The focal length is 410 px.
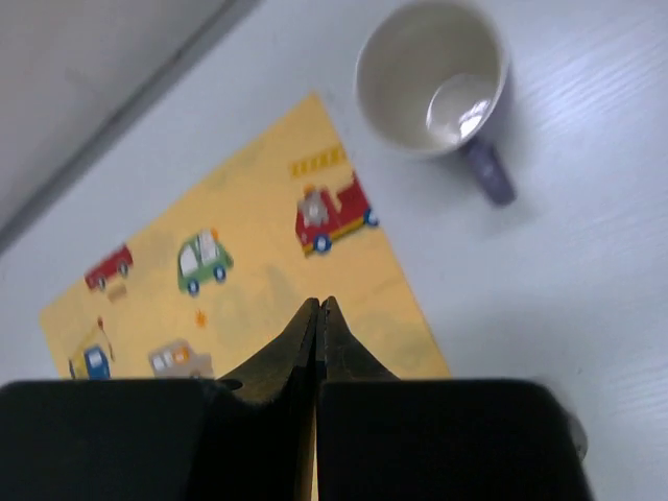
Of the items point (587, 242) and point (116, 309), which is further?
point (116, 309)

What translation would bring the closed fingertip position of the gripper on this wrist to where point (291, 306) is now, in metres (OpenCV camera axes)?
(-0.037, 0.031, 0.242)

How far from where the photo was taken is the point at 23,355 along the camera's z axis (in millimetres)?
633

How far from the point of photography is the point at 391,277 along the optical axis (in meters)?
0.344

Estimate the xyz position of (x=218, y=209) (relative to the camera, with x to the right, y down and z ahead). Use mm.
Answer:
(-121, -46, 424)

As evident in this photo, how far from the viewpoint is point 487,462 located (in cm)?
3.0

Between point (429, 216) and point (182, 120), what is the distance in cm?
28.9

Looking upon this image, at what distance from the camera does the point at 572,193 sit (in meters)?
0.280

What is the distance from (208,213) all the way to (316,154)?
14.1cm

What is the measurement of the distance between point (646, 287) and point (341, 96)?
26.6 centimetres

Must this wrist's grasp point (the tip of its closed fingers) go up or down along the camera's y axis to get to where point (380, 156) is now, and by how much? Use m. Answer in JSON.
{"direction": "up", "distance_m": 0.100}

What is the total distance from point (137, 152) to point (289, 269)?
0.810 feet

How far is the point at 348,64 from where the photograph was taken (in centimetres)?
34.8

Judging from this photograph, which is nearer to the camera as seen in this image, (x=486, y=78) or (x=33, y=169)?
(x=486, y=78)

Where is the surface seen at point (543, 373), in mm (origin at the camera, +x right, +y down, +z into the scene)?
(150, 87, 297)

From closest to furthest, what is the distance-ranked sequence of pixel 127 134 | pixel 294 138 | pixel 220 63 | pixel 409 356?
pixel 409 356 < pixel 294 138 < pixel 220 63 < pixel 127 134

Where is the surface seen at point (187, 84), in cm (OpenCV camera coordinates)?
(-15.8, -18.0, 43.4)

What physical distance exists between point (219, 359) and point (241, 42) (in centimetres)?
32.3

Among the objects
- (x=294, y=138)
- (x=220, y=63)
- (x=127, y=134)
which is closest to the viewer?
(x=294, y=138)

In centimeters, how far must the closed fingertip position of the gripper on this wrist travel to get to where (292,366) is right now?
6.4

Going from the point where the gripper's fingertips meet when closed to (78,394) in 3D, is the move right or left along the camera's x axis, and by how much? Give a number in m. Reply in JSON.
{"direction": "left", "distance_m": 0.016}

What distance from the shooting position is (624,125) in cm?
26.3

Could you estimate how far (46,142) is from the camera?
46.4 centimetres

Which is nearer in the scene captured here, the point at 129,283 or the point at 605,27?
the point at 605,27

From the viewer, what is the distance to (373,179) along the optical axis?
0.345 meters

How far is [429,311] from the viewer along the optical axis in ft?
1.086

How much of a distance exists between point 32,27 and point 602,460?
54.9cm
